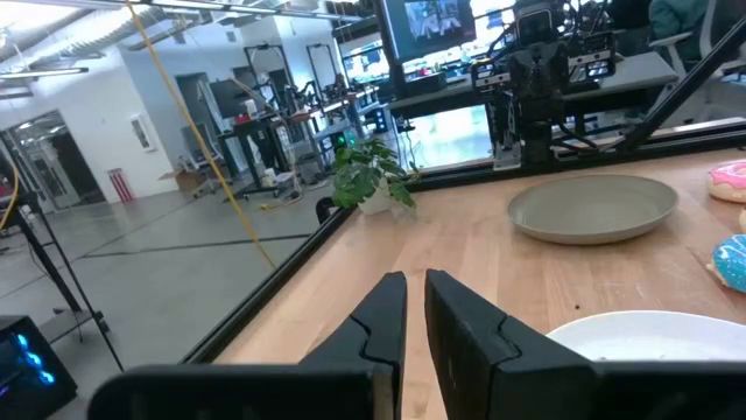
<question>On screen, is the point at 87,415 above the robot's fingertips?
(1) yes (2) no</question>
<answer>2</answer>
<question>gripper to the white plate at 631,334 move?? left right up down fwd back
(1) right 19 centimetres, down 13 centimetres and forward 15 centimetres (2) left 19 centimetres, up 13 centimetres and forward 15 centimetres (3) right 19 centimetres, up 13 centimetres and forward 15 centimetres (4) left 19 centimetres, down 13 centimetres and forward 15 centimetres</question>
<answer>1</answer>
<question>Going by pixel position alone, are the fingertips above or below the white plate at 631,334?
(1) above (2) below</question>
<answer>1</answer>
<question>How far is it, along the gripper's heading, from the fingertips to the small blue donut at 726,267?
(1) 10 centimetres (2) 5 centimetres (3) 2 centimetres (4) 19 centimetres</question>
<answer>4</answer>
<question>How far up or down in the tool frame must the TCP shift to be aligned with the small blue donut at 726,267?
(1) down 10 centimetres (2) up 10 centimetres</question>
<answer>1</answer>
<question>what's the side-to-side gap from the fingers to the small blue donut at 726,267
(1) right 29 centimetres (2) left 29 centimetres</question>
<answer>1</answer>
